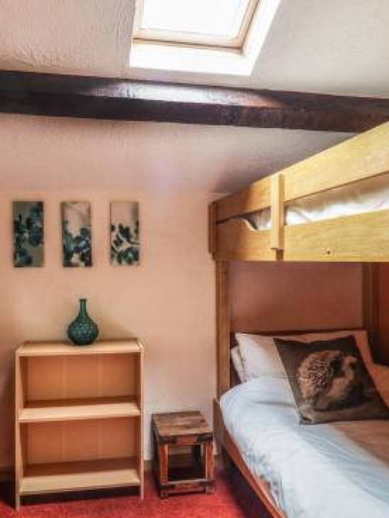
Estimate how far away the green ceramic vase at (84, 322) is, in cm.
224.0
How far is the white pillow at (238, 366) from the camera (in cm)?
239.9
